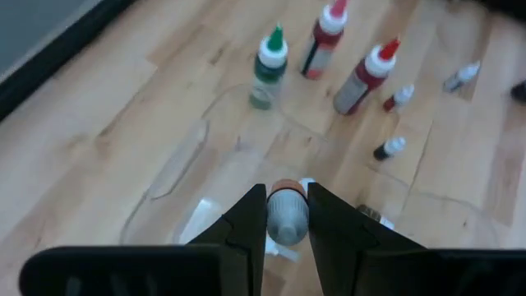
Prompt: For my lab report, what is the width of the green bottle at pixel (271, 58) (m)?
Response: The green bottle at pixel (271, 58): about 0.031 m.

